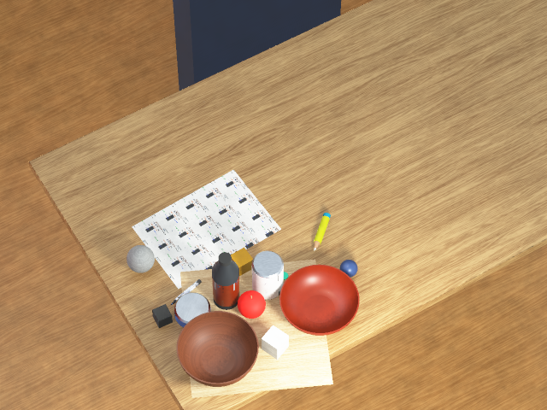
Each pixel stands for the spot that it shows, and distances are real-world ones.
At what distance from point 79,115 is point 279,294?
1.636 m

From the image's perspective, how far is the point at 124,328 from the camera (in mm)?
5078

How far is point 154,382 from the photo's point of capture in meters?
4.983

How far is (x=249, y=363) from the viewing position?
3941 mm

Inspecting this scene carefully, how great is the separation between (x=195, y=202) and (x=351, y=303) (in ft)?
1.567

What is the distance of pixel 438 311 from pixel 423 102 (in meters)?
0.946

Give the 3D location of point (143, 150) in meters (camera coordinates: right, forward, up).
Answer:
(-0.326, 4.290, 0.136)

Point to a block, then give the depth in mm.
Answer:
(243, 260), 4072 mm

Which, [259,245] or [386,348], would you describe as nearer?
[259,245]

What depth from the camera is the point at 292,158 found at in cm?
427.9

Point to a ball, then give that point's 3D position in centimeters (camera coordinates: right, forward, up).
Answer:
(140, 259), at (-31.4, 405.0, -12.8)

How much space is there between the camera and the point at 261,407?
494.2cm

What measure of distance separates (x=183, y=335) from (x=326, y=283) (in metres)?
0.372

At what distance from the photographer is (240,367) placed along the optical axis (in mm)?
3955

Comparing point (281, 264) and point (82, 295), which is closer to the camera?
point (281, 264)

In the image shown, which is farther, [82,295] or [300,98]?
[82,295]

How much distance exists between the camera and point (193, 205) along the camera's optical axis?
13.791 feet

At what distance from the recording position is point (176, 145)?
429.8 cm

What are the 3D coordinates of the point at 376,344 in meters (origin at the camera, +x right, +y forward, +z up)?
(0.303, 5.052, -0.411)
